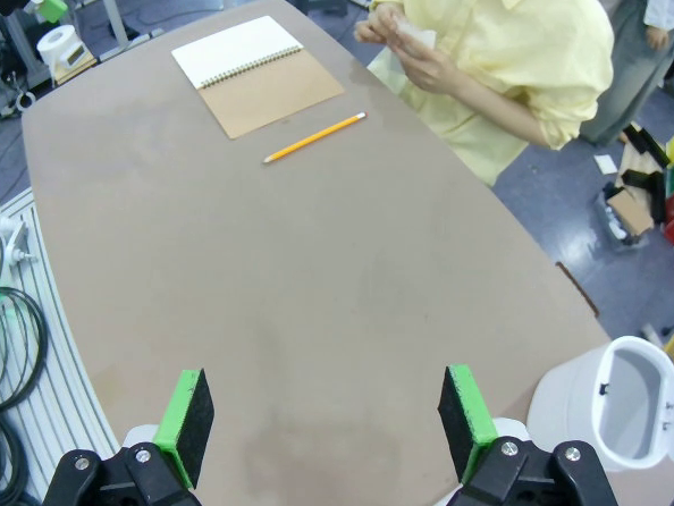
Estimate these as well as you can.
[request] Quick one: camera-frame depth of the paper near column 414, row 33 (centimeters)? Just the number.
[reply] 57.9
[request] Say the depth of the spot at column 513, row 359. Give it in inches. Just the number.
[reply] 18.4
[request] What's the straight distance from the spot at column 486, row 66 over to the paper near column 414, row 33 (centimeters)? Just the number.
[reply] 12.6
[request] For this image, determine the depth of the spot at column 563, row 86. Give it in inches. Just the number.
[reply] 21.4
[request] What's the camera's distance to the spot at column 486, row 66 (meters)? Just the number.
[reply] 0.590
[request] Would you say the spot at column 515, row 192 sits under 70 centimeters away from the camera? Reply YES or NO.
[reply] NO
